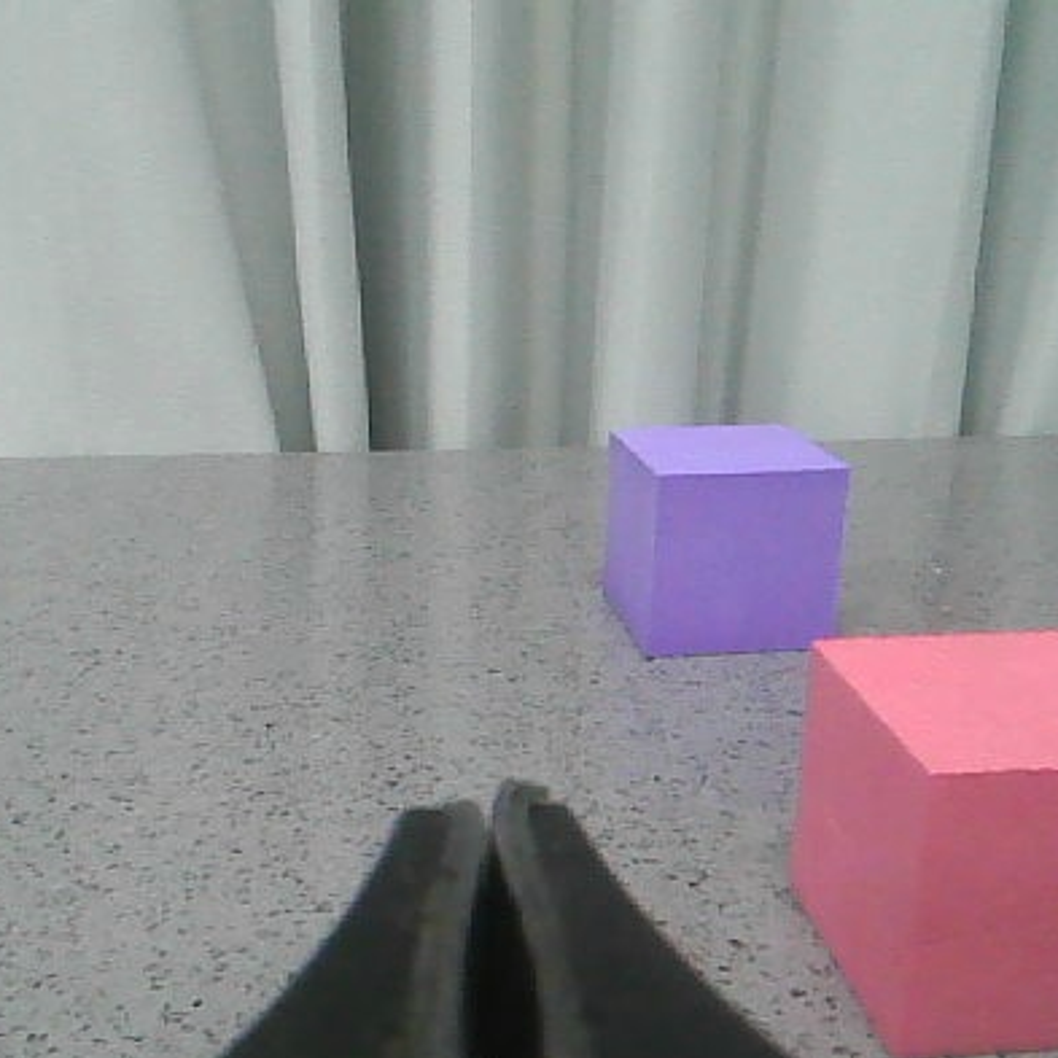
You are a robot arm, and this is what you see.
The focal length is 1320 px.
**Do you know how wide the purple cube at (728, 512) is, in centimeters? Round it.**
8 cm

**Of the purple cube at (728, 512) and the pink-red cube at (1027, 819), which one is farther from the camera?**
the purple cube

